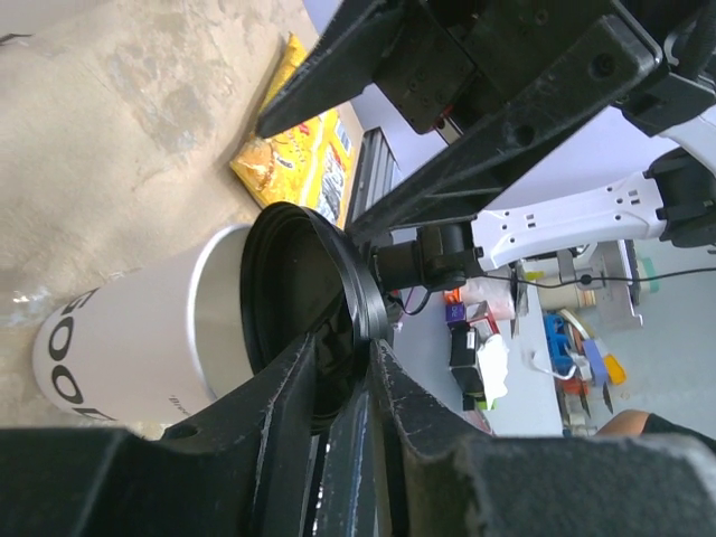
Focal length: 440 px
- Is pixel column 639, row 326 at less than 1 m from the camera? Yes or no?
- Yes.
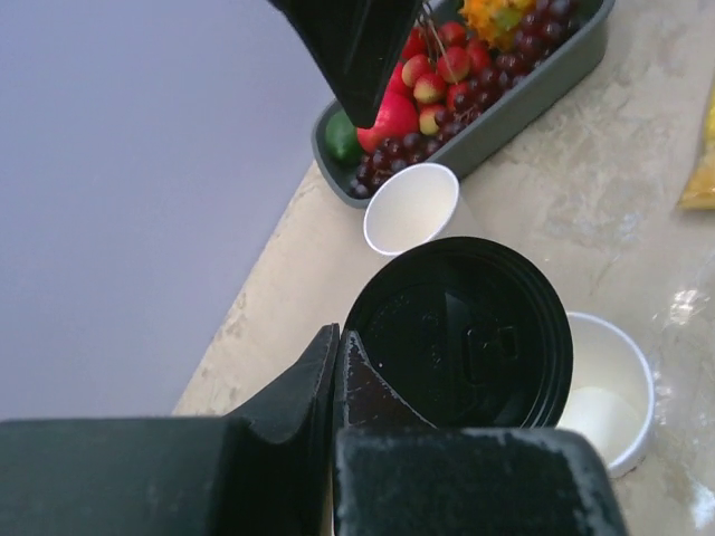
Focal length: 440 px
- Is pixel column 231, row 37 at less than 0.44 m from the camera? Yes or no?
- No.
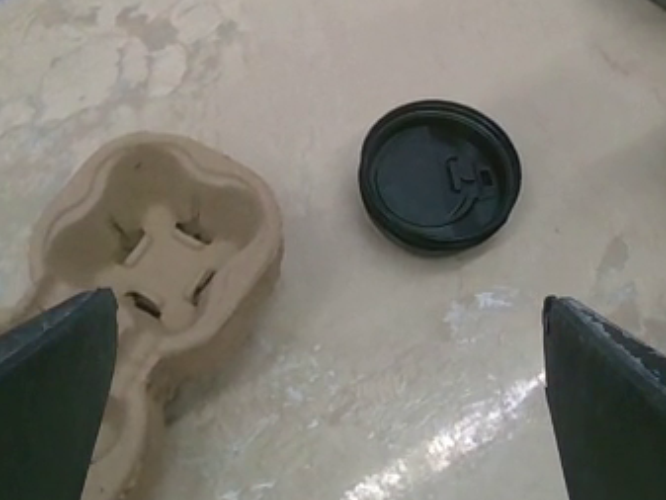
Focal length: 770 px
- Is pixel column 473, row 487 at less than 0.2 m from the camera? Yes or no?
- No.
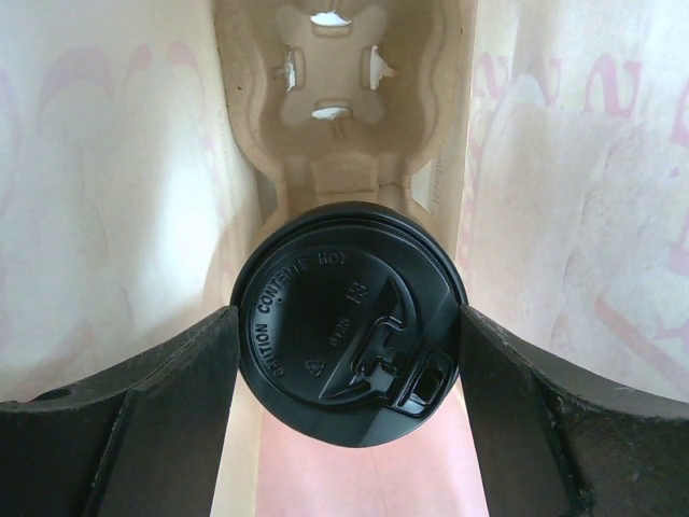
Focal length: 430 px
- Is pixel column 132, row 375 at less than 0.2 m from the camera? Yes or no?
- Yes.
